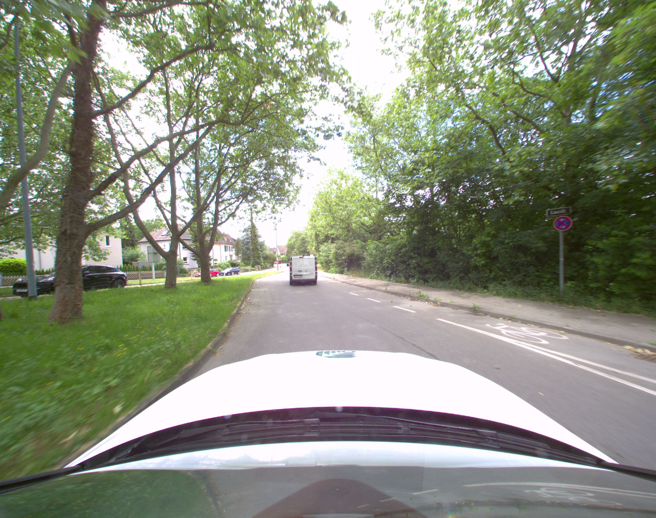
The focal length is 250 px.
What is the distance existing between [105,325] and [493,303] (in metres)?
9.89

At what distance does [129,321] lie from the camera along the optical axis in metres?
5.52

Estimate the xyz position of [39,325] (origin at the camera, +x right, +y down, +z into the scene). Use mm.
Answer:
(-6508, 1501, 5454)

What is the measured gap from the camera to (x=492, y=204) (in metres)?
10.3

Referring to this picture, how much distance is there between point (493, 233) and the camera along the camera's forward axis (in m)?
9.34

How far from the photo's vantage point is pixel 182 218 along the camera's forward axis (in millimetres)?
17571

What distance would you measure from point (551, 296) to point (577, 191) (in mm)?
3387

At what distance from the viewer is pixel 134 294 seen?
10.7 m

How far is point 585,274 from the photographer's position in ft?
23.8

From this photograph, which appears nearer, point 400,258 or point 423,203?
point 423,203

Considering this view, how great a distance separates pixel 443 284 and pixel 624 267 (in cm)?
592

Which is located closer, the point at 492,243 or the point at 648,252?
the point at 648,252

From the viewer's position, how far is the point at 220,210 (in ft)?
59.2

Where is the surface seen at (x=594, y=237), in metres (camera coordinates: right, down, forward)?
(7.02, -0.53, 6.58)

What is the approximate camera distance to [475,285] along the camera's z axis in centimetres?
1034

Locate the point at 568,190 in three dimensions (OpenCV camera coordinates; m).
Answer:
(7.33, -2.06, 7.62)

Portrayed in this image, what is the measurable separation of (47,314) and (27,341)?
396 centimetres

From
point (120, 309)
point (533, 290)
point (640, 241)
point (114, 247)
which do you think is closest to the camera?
point (640, 241)

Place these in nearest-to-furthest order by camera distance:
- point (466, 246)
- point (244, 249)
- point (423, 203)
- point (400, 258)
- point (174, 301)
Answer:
point (174, 301) < point (466, 246) < point (423, 203) < point (400, 258) < point (244, 249)

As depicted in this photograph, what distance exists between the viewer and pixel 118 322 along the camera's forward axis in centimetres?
552

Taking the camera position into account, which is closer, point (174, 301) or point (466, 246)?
point (174, 301)

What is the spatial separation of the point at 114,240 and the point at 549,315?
49.7m

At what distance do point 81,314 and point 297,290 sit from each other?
8.47m
